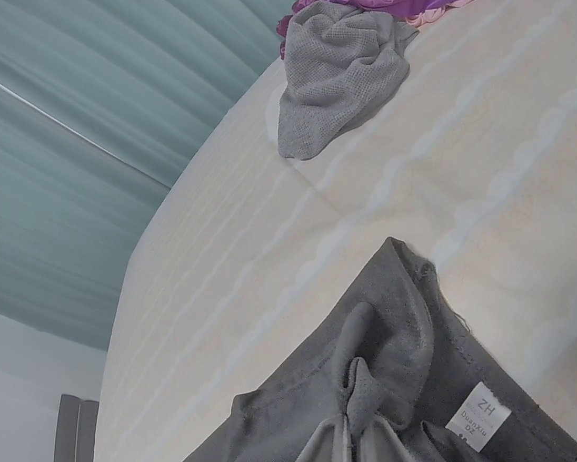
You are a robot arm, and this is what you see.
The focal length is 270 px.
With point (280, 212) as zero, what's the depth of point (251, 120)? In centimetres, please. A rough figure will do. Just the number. 37
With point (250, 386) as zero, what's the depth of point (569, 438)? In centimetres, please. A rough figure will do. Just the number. -15
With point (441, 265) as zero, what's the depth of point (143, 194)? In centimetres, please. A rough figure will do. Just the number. 143
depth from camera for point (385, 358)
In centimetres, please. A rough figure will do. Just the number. 12
